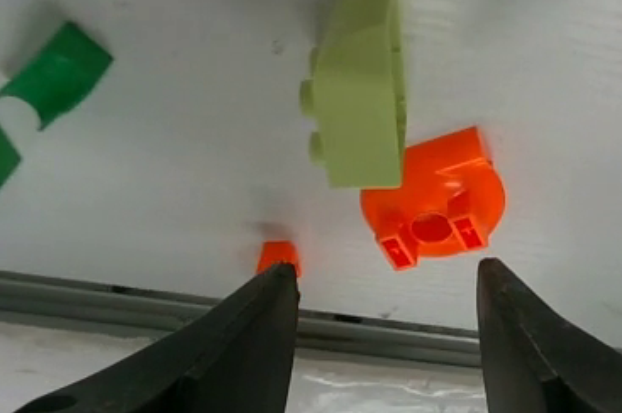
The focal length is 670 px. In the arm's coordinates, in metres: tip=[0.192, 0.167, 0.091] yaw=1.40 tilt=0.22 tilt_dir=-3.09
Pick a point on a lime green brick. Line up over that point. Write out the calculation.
Lime green brick: at (356, 93)
Spot straight below the gripper: (396, 181)
Error right in the image ~ -0.009 m
Error up in the image ~ 0.027 m
Image right, in the arm's axes = (cos(yaw), sin(yaw)) = (cos(1.40), sin(1.40)) = (0.170, 0.985)
Image up, in the arm's axes = (-sin(yaw), cos(yaw)) = (-0.985, 0.170)
Move = error right * image right + error up * image up = -0.009 * (0.170, 0.985) + 0.027 * (-0.985, 0.170) = (-0.028, -0.004) m
Goal = tip + move = (0.192, 0.167) + (-0.028, -0.004) = (0.164, 0.163) m
Length of the move = sqrt((-0.028)**2 + (-0.004)**2) = 0.028 m
Lined up before moving (within 0.02 m)? 0.028 >= 0.02, so no
